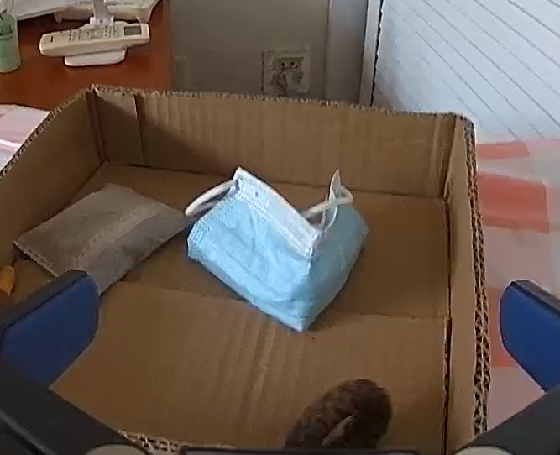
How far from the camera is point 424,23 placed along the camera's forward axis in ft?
2.578

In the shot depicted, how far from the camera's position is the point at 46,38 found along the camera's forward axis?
69.9cm

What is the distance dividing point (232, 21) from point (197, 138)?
2.160 ft

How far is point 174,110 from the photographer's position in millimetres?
399

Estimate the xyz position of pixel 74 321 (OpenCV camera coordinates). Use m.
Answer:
(-0.040, 0.019, 0.116)

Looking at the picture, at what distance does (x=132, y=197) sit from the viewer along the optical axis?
0.370m

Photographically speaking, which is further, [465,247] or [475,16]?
[475,16]

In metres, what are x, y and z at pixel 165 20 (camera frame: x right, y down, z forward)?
(-0.158, -0.279, 0.813)

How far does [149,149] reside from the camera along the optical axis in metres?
0.419

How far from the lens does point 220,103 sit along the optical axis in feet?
1.277

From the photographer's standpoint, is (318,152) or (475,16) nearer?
(318,152)

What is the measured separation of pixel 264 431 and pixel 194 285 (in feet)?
0.329

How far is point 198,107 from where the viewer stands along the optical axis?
394mm

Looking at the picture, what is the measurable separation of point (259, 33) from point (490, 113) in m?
0.505

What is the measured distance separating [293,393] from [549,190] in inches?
9.84

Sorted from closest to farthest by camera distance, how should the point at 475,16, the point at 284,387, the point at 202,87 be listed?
the point at 284,387, the point at 475,16, the point at 202,87

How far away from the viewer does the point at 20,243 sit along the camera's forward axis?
34.1 cm

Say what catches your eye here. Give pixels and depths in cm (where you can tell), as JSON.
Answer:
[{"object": "pleated blue mask", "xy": [276, 245], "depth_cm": 30.6}, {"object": "wooden nightstand", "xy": [3, 97]}]
